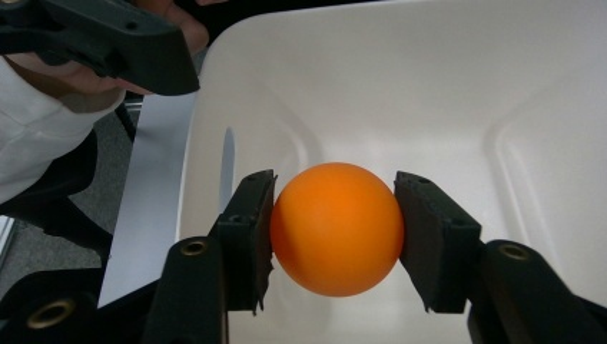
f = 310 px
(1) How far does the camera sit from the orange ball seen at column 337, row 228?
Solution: 7.5 centimeters
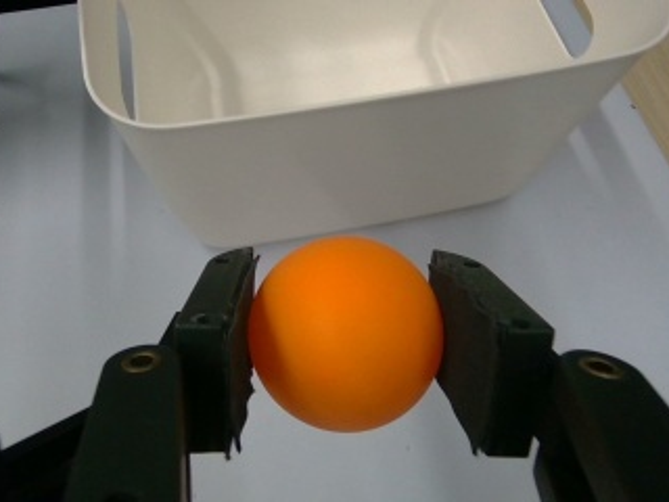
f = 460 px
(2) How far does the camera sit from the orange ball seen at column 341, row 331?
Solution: 7.3 centimeters
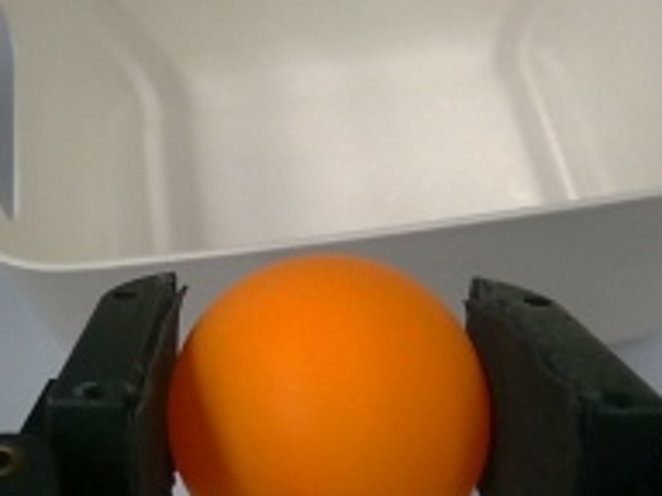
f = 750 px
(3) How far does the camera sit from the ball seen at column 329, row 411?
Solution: 7.7 centimeters
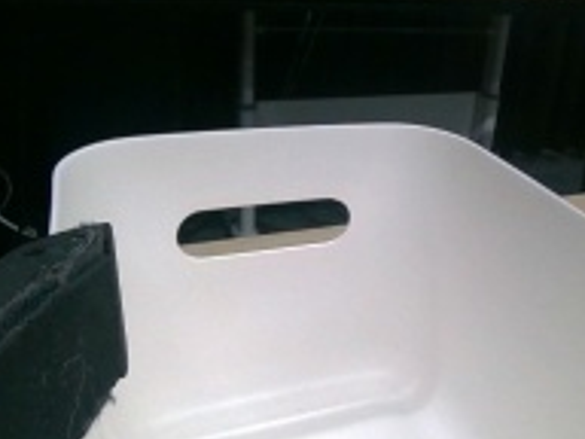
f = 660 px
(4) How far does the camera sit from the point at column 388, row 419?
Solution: 36.0 centimeters
